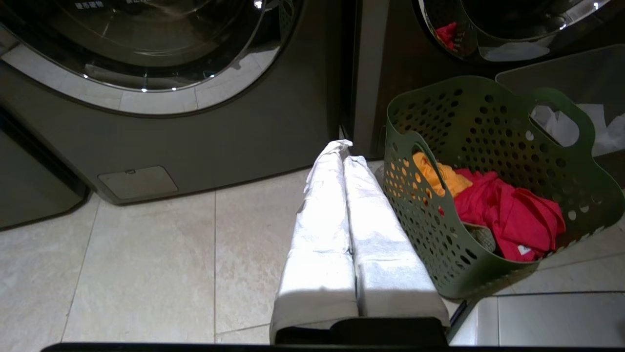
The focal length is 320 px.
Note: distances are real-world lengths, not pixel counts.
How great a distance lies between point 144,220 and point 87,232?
14.8cm

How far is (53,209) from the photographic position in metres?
0.833

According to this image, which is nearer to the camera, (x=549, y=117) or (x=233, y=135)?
(x=549, y=117)

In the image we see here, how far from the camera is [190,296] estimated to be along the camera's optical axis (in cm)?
72.2

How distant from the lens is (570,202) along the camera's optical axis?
1.841ft

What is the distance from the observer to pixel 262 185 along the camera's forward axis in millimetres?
901

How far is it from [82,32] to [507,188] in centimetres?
82.1

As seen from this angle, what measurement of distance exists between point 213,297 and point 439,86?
675 mm

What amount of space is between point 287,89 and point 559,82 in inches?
25.75

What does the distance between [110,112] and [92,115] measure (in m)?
0.038

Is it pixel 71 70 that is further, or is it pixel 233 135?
pixel 233 135

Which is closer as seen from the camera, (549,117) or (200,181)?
(549,117)

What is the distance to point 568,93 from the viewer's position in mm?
797

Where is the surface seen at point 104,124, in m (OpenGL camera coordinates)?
(-0.427, 0.108, -0.649)

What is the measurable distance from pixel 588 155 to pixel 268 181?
69.8 centimetres

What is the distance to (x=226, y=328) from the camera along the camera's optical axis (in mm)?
678

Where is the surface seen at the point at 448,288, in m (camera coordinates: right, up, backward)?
(0.276, -0.223, -0.642)

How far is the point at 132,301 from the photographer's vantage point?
719 mm

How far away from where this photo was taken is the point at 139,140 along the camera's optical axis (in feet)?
2.289

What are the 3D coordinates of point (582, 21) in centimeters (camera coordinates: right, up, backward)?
(54.6, 31.5, -64.1)

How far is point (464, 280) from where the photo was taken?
571 millimetres
